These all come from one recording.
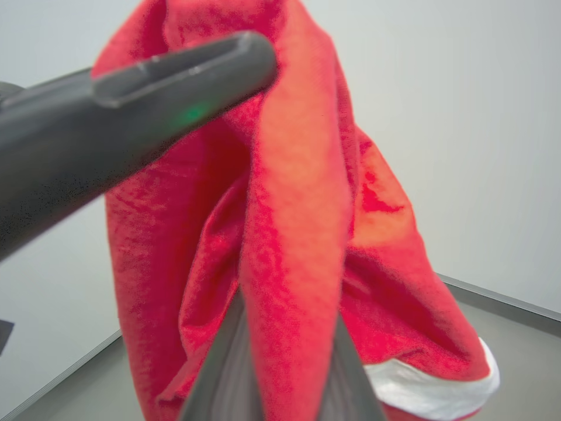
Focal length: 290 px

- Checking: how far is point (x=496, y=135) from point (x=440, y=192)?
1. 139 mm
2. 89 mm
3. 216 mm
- 1
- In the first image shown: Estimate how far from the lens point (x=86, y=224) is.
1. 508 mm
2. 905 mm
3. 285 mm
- 1
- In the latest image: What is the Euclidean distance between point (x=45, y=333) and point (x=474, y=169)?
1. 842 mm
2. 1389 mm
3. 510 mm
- 1
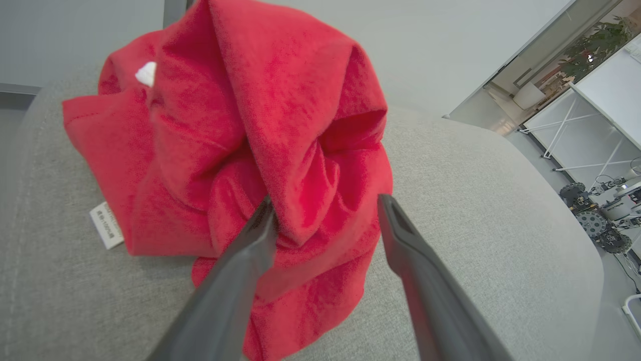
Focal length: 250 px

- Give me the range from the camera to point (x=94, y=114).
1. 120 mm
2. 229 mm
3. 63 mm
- 1
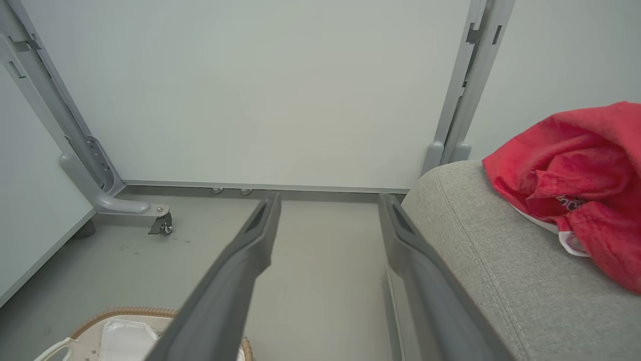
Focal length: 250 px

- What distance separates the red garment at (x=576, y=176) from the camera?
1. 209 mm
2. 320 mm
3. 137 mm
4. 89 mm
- 1
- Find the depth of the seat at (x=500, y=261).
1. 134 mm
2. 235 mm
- 2
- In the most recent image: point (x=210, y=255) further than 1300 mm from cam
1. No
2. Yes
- 1
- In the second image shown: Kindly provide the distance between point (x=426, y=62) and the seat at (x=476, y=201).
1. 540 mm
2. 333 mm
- 1
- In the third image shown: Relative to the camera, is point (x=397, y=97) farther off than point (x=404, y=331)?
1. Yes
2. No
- 1
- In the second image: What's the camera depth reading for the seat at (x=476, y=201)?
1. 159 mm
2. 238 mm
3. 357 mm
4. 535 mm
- 3
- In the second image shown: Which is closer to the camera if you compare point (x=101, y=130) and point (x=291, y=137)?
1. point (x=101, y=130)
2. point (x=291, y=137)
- 2
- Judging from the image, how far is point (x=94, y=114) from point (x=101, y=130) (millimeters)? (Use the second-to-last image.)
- 14 mm
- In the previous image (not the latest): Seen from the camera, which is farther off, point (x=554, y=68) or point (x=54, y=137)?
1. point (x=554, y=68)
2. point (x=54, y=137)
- 1
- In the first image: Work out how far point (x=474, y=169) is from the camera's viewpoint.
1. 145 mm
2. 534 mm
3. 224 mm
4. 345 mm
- 2
